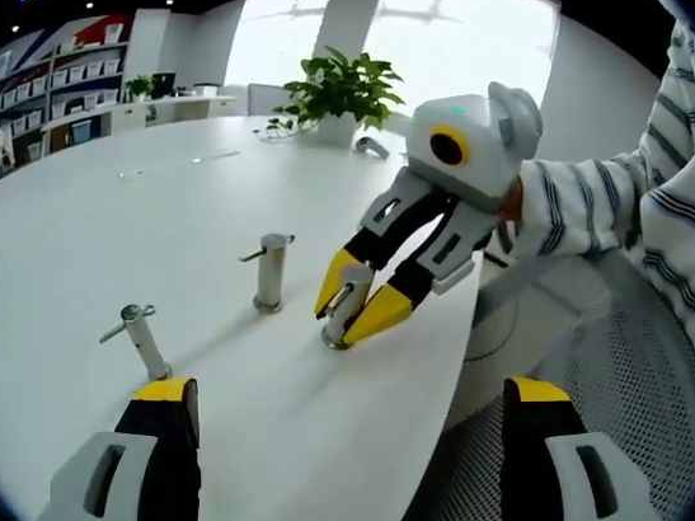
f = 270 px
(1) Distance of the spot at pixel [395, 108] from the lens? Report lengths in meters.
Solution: About 2.257 meters.
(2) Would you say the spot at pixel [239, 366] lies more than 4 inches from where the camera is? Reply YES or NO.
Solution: YES
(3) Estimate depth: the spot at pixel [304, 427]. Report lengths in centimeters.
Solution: It's roughly 14.4 centimeters from the lens.
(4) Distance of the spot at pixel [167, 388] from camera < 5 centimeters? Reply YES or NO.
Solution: NO
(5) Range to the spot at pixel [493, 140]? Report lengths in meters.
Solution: The spot at pixel [493, 140] sits about 0.122 meters away.
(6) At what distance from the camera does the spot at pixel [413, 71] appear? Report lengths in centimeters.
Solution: 202.4 centimeters, roughly.
